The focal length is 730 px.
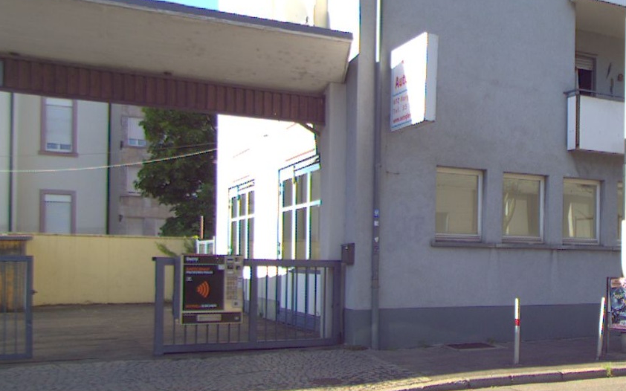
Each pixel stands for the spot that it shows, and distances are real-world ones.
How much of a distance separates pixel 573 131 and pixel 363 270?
490 centimetres

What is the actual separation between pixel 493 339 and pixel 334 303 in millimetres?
2854

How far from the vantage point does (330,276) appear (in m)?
12.6

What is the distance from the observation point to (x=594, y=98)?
44.6ft

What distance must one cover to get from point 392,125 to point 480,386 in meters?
4.89

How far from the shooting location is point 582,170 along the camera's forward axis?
45.4 feet

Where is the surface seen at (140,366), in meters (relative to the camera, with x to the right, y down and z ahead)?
(-2.26, 2.23, 10.48)

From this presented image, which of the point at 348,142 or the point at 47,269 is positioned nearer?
the point at 348,142

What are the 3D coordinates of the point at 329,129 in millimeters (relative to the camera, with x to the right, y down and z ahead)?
(324, -1075, 12875)

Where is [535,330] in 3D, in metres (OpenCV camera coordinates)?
(4.19, 2.44, 13.31)

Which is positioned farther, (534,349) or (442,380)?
(534,349)

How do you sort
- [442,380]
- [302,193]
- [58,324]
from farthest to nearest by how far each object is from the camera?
[302,193], [58,324], [442,380]

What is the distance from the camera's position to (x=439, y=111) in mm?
12949

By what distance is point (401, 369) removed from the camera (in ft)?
32.6

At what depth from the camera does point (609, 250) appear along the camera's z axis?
1398cm

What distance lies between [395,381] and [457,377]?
0.88 m

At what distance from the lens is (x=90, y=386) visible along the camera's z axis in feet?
30.1

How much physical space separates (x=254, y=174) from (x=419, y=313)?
23.8ft

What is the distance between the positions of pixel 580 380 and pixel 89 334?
882 centimetres

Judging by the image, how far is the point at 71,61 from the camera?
470 inches

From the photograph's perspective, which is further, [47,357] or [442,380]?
[47,357]

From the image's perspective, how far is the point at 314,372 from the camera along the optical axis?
9.85 metres

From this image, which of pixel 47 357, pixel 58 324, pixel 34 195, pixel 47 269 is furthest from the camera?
pixel 34 195
